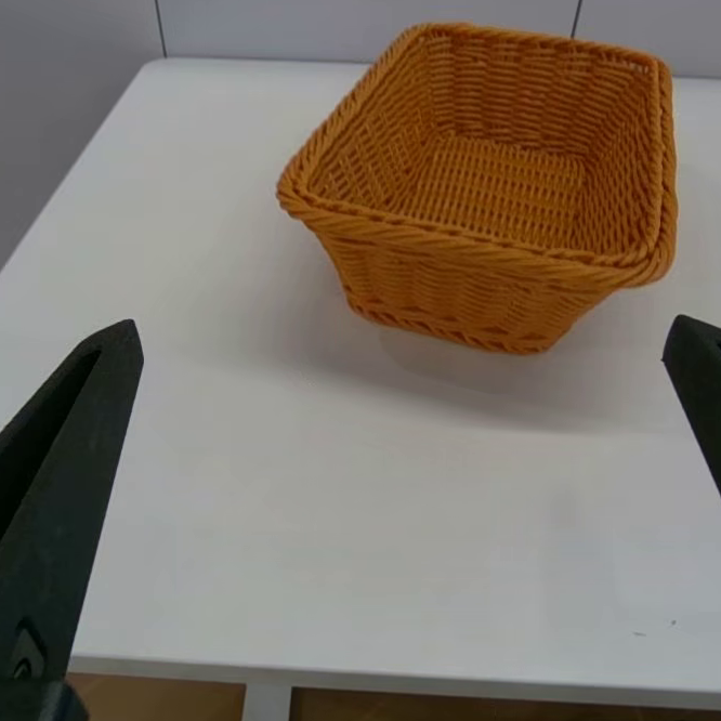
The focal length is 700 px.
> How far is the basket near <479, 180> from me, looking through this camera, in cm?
53.2 cm.
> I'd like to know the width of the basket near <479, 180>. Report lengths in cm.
20.0 cm.
